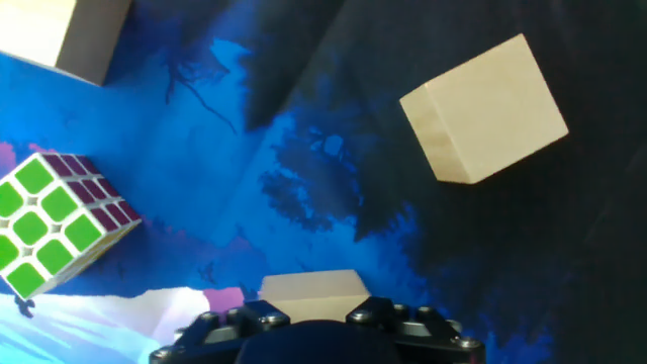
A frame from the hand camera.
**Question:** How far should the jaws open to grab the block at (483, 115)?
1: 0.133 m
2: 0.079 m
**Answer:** 2

